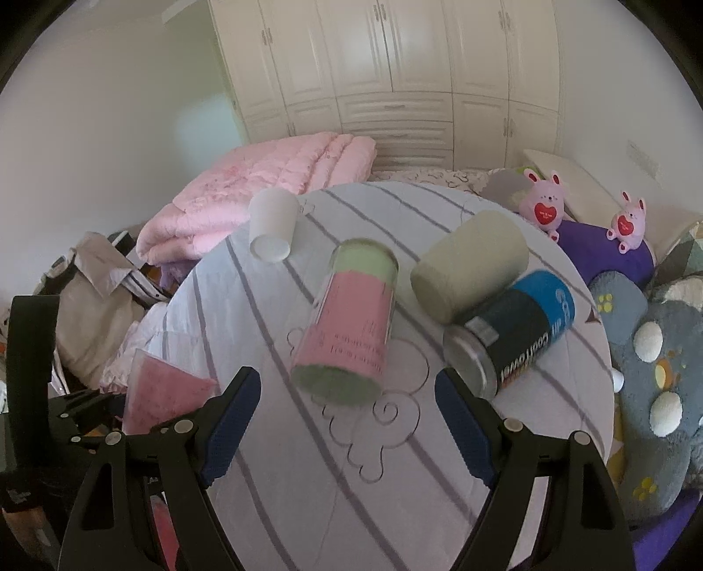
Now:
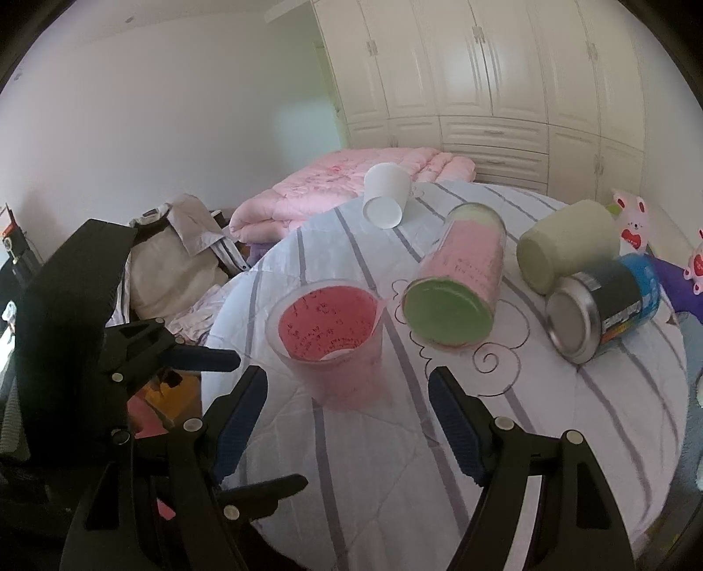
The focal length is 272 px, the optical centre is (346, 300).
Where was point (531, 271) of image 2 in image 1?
[427, 303]
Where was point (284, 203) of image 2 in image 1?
[185, 219]
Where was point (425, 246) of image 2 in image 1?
[316, 282]
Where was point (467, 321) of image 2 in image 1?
[356, 390]
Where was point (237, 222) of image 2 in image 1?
[143, 246]
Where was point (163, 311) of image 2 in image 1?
[93, 361]
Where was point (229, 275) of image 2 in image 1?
[145, 307]
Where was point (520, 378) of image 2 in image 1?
[420, 424]
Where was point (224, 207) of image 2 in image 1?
[130, 226]
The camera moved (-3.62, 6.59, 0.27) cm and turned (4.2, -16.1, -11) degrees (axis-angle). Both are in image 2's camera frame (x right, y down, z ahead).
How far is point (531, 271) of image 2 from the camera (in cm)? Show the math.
In image 1: (427, 303)
Lens distortion: too large to triangulate
Estimated depth ≈ 20.4 cm
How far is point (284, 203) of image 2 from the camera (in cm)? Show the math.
In image 1: (185, 219)
Lens distortion: too large to triangulate
Estimated depth ≈ 105.2 cm
